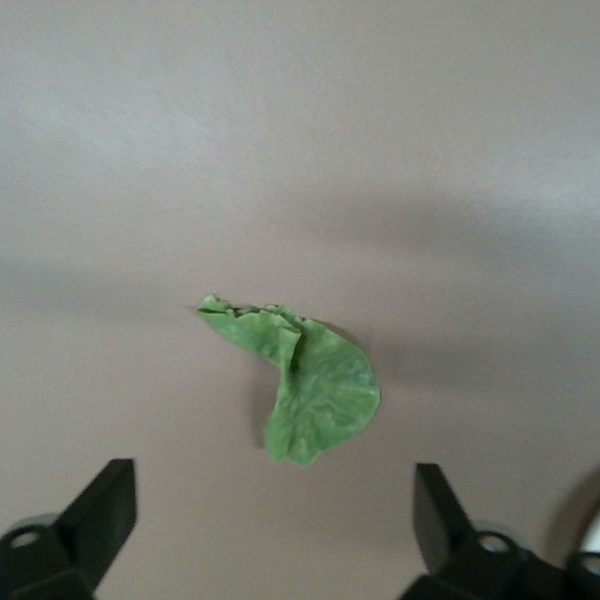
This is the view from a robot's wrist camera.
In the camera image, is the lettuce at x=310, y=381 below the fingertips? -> no
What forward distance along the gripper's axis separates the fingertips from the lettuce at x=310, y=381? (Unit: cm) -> about 18.1 centimeters
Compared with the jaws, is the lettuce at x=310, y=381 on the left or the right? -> right
